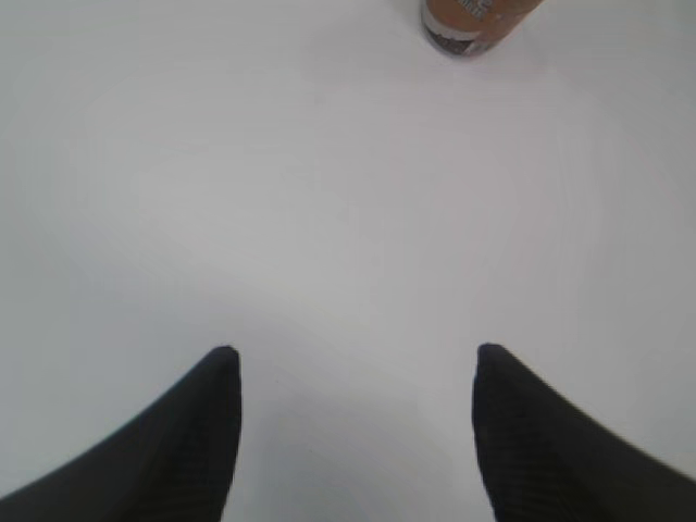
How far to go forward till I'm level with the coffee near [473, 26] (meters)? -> Still 0.217 meters.
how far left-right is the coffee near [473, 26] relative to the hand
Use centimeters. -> That's 6.5 centimeters right.
